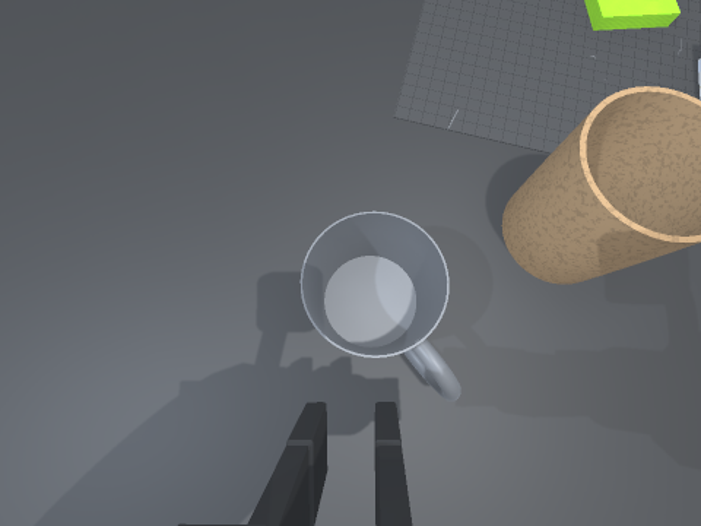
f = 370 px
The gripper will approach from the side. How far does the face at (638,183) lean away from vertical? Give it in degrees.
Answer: approx. 0°
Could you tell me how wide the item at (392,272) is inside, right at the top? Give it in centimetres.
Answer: approx. 7.5 cm
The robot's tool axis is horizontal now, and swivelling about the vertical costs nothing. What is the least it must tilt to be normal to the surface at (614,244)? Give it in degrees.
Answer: approx. 0°
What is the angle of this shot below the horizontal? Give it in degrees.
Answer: approx. 75°
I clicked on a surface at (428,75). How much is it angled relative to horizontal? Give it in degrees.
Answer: approx. 0°
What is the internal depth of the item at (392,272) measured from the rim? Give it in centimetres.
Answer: approx. 6.5 cm
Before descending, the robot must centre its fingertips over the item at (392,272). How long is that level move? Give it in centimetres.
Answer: approx. 6.7 cm
